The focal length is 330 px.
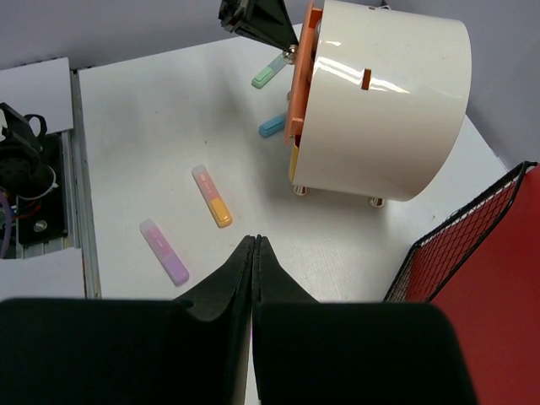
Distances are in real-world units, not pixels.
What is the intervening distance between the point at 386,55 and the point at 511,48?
33.5 cm

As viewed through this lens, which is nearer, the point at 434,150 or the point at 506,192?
the point at 506,192

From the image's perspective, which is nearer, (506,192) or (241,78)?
(506,192)

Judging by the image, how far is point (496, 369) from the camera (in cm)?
24.2

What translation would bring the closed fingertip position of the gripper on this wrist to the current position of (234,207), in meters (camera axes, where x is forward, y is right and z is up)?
(0.392, -0.051, 0.016)

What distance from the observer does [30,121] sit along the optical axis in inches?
23.54

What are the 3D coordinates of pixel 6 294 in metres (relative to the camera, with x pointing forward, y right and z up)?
(0.478, -0.386, -0.128)

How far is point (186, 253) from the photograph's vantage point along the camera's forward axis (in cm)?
50.8

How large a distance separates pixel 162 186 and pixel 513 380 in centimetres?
50.6

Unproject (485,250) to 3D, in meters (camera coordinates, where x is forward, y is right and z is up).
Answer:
(0.290, 0.191, -0.038)

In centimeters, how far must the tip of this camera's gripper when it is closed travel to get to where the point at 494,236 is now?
24.1

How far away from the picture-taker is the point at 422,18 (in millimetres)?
380

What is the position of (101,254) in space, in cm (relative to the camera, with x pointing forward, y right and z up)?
(50.6, -26.0, -7.2)

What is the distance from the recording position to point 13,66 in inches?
26.38

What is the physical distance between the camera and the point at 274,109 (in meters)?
0.628

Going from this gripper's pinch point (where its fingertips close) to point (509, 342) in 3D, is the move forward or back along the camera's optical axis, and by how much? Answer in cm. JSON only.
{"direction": "forward", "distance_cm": 8.6}

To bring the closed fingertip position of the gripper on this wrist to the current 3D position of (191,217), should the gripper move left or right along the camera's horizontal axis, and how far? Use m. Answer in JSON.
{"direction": "left", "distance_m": 0.121}

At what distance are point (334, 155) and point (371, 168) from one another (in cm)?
4.8

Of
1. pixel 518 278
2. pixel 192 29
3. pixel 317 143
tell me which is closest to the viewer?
pixel 518 278

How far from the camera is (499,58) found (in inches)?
21.62

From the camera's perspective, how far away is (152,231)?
0.512m

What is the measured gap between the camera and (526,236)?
0.247 m

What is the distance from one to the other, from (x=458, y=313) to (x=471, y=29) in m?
0.535

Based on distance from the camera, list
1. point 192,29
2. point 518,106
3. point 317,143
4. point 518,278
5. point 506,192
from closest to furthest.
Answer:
point 518,278
point 506,192
point 317,143
point 518,106
point 192,29

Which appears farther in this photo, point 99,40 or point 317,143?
point 99,40

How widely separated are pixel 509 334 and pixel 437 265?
0.147 m

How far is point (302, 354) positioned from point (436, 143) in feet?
1.246
